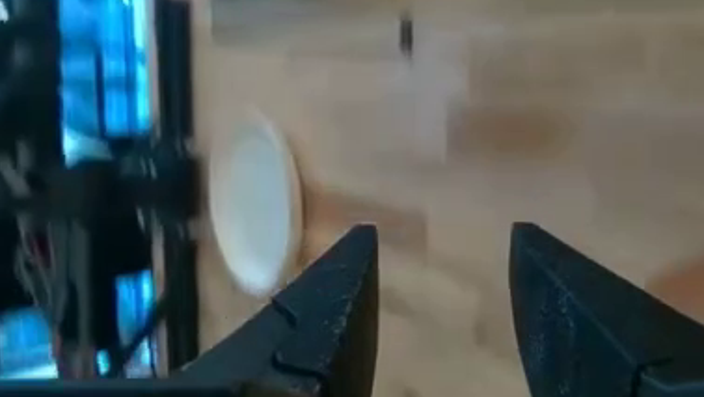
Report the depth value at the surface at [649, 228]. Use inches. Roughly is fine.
12 in

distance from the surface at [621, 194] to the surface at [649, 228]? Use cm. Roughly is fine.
2 cm

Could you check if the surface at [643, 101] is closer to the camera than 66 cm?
yes

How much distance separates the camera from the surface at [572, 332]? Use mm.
76 mm

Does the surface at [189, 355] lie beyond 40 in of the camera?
no

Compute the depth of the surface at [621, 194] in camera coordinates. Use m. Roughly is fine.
0.31 m

